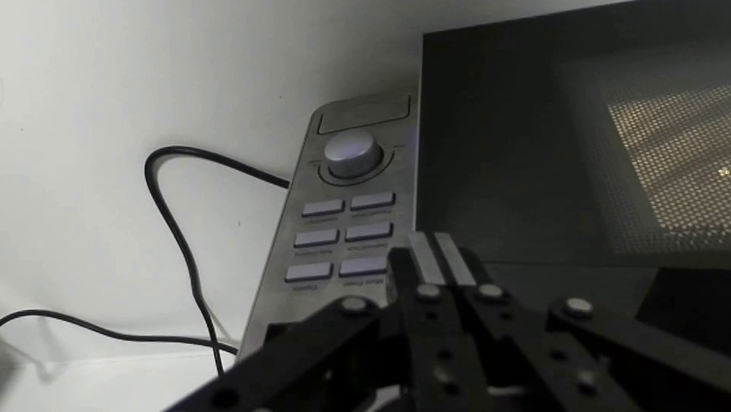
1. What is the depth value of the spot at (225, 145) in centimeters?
The spot at (225, 145) sits about 40.9 centimetres away.
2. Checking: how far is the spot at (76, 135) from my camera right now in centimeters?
I'd estimate 41.5 centimetres.
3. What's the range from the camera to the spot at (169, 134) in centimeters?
Roughly 40.7 centimetres.
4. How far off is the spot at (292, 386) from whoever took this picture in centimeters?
The depth is 9.4 centimetres.
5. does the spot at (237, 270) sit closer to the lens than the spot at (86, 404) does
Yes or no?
yes
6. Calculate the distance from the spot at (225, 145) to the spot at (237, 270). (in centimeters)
Close to 15.5 centimetres.
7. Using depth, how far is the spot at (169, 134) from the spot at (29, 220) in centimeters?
Approximately 21.2 centimetres.
